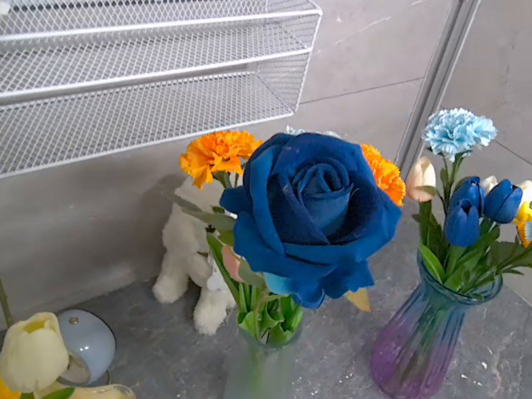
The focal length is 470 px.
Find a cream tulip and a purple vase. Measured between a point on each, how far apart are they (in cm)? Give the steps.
Cream tulip: pixel (32, 361), depth ≈ 25.9 cm
Purple vase: pixel (420, 335), depth ≈ 59.3 cm
Difference in the image plane ≈ 32.5 cm
Depth difference = 59.3 - 25.9 = 33.4 cm
Straight-line distance = √(difference in the image plane² + depth difference²) = √(32.5² + 33.4²) = 46.6 cm
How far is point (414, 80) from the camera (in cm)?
89.4
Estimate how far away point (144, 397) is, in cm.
61.4
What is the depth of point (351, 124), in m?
0.866
